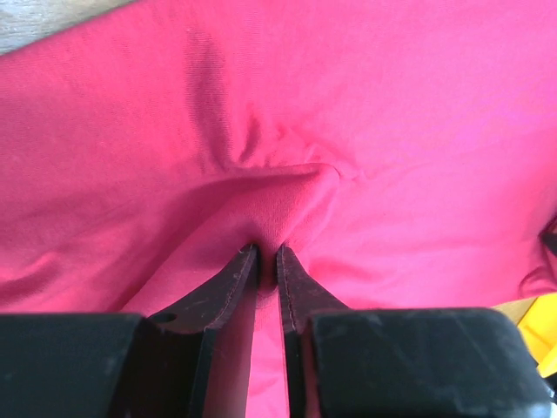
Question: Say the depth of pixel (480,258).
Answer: 32.7 cm.

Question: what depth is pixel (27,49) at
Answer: 11.0 cm.

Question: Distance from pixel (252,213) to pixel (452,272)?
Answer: 23.7 cm.

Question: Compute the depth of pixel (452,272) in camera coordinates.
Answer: 31.6 cm.

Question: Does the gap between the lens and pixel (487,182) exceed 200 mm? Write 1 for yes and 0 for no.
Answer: 1

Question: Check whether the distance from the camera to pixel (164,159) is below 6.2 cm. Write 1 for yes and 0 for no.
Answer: 0

